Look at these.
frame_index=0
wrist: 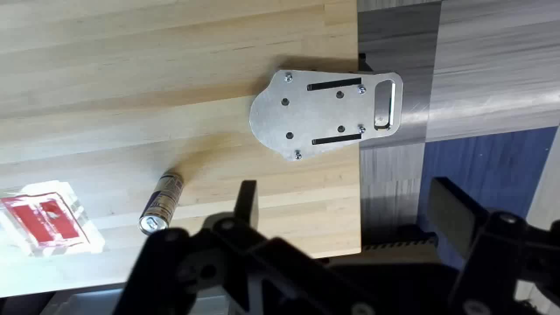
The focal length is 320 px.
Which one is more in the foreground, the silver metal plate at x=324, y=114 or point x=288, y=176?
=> The silver metal plate at x=324, y=114.
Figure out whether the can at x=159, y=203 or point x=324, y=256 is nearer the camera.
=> The can at x=159, y=203.
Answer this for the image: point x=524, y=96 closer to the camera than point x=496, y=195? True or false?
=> True.
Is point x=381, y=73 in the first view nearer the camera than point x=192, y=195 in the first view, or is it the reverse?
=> Point x=381, y=73 in the first view.
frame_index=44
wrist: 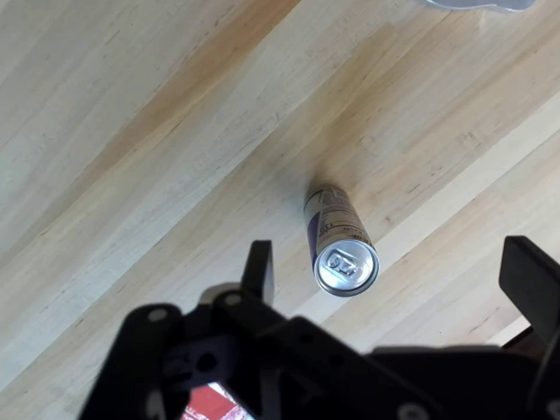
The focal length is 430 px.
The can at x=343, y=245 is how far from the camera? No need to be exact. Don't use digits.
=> Thirty-two centimetres.
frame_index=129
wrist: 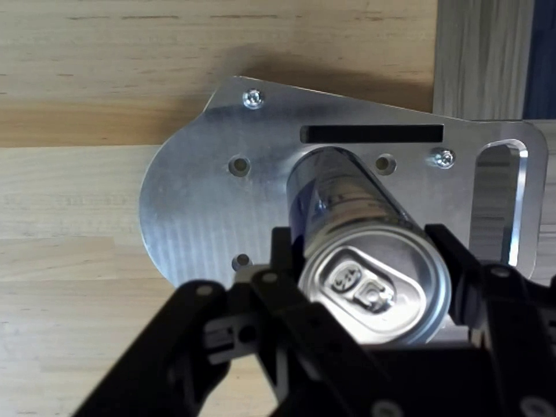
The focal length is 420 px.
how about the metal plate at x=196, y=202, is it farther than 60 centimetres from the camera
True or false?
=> False.
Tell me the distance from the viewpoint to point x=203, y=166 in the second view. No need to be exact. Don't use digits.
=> Forty-four centimetres.
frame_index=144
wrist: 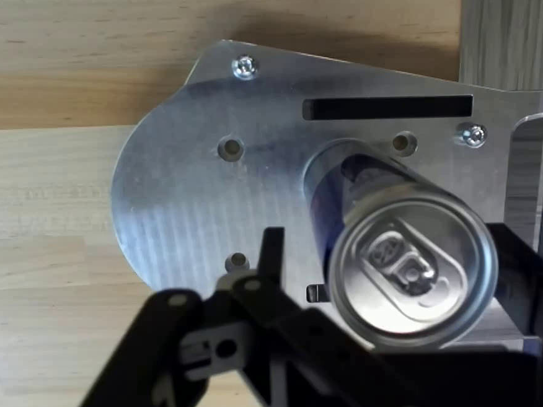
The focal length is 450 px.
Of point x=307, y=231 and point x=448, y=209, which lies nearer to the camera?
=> Point x=448, y=209.
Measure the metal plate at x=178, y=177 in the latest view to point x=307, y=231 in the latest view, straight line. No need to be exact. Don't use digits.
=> Eight centimetres.
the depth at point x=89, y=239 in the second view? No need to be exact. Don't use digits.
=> Forty-six centimetres.
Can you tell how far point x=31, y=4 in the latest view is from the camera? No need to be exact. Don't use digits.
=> Twenty-six centimetres.
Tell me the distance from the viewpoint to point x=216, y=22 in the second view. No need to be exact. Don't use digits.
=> Thirty-nine centimetres.
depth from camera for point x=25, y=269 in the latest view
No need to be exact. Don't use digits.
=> Thirty centimetres.
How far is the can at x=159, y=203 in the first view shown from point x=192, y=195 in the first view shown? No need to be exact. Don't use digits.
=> Twelve centimetres.
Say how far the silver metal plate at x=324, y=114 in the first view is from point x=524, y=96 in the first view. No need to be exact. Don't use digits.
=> One hundred twenty-eight centimetres.
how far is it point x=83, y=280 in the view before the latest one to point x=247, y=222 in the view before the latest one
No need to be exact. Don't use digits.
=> Fourteen centimetres.
